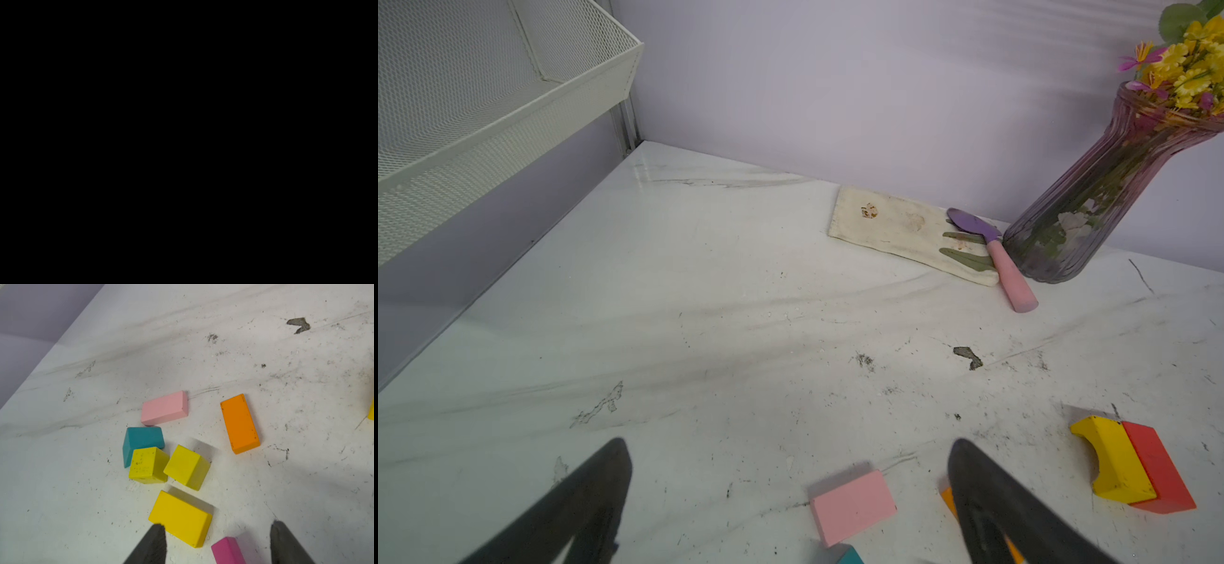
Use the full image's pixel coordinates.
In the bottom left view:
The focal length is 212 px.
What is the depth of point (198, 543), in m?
0.19
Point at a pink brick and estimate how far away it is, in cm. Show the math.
Position in the image: (164, 408)
Edge pixels: (141, 416), (188, 402)
Apparent size = √((188 − 141)² + (416 − 402)²) = 49 px
Real size ≈ 6.4 cm
Depth = focal length × real size / apparent size = 212 × 6.4 / 49 = 27.7 cm
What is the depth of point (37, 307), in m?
0.49
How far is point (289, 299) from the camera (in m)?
0.30
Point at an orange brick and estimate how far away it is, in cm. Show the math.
Position in the image: (239, 424)
Edge pixels: (229, 398), (247, 450)
Apparent size = √((247 − 229)² + (450 − 398)²) = 55 px
Real size ≈ 5.8 cm
Depth = focal length × real size / apparent size = 212 × 5.8 / 55 = 22.4 cm
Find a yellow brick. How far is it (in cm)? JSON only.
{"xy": [181, 519], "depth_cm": 19.7}
